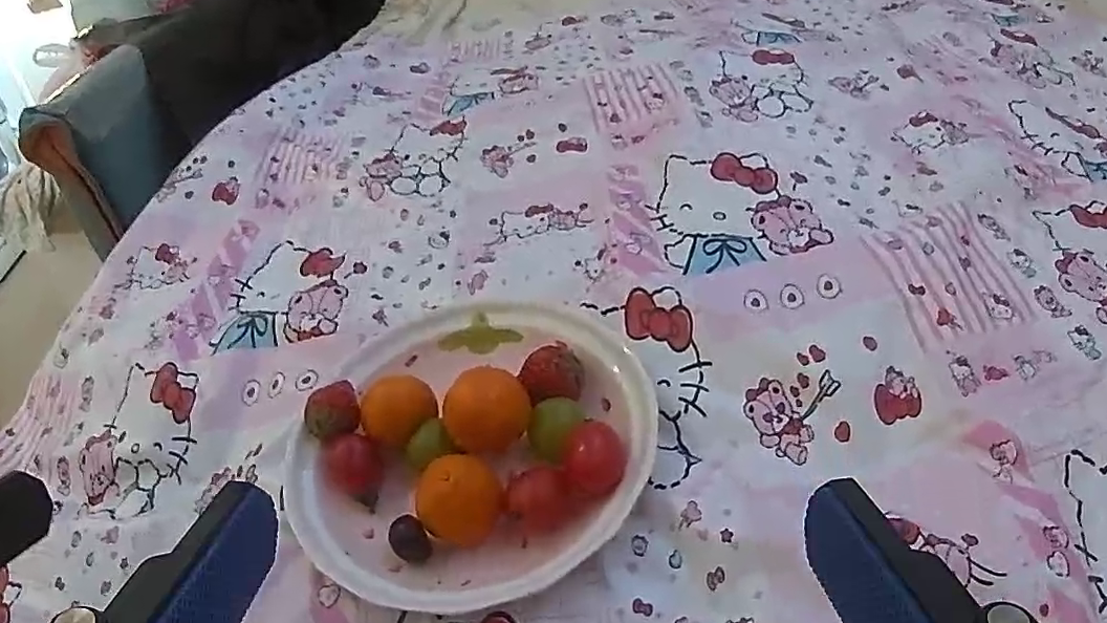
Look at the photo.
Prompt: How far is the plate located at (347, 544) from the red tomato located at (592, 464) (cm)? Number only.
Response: 13

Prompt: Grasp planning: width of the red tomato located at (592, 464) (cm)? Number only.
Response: 3

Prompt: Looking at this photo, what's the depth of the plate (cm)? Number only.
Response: 30

